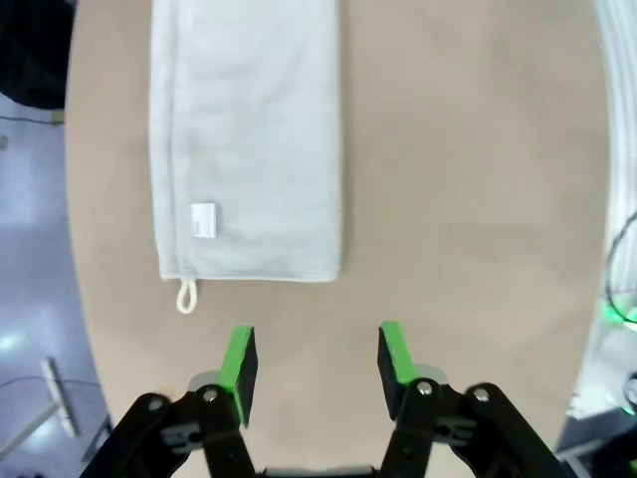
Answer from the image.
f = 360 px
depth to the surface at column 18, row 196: 1.284 m.
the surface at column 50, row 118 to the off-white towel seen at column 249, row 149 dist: 1.494 m.
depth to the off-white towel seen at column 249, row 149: 0.312 m.
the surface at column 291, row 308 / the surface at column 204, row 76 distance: 0.234 m.
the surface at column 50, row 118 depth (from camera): 1.200 m.
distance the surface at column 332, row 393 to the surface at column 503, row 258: 0.220 m.
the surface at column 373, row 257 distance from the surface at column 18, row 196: 1.772 m.
